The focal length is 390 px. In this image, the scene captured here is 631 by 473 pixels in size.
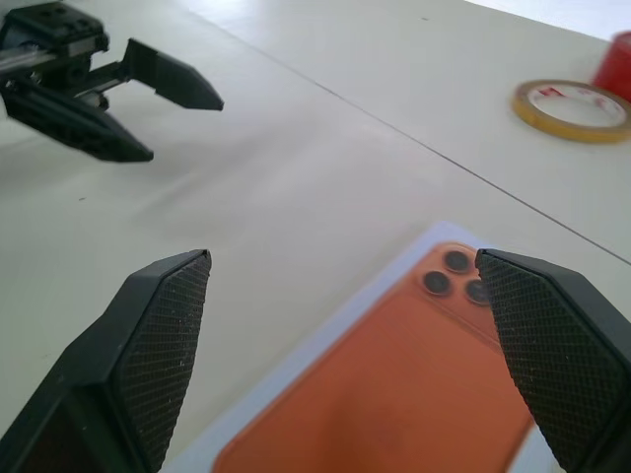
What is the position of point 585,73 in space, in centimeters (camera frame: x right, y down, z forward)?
(30.5, -18.1, 42.7)

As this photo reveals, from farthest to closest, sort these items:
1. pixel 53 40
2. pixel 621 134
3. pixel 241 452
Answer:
pixel 621 134, pixel 53 40, pixel 241 452

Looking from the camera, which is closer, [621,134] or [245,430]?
[245,430]

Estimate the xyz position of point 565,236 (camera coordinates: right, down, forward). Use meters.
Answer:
(0.165, 0.001, 0.249)

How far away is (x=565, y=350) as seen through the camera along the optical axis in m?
0.068

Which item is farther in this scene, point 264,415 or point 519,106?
point 519,106

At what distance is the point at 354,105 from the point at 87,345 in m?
0.363

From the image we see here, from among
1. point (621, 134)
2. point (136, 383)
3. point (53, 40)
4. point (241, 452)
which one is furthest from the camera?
point (621, 134)

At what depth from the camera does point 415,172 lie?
11.88 inches

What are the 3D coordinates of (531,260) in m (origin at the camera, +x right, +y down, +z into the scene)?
(0.049, 0.005, 0.085)

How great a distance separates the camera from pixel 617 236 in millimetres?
248

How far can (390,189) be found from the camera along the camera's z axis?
0.944 ft

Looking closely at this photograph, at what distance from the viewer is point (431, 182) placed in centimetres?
29.3

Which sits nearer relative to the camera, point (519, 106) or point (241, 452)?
point (241, 452)

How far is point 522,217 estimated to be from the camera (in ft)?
0.862

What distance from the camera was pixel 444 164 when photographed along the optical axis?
31.0 centimetres

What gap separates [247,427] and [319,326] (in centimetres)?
6.0

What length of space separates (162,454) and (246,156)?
0.270 m

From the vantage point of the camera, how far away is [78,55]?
0.759ft

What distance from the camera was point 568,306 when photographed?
0.226 feet

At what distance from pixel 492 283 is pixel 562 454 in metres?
0.039

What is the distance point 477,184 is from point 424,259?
0.315 ft
